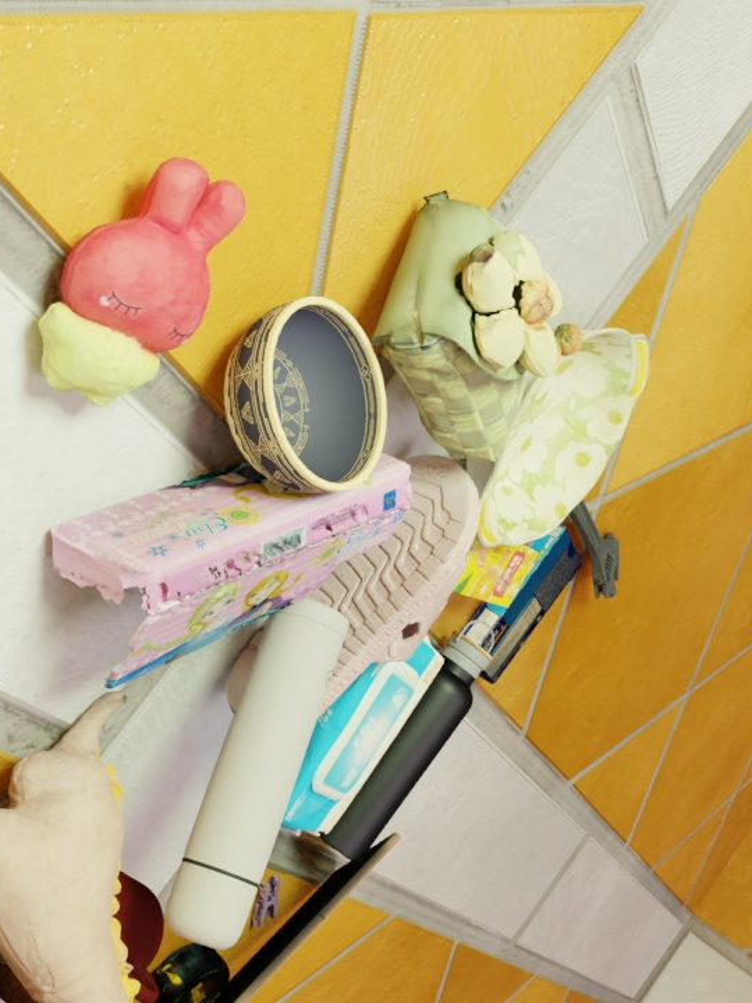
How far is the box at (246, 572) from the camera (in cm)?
77.0
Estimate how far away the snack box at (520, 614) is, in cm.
118.9
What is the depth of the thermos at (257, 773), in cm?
82.3
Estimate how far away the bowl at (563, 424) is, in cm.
101.1
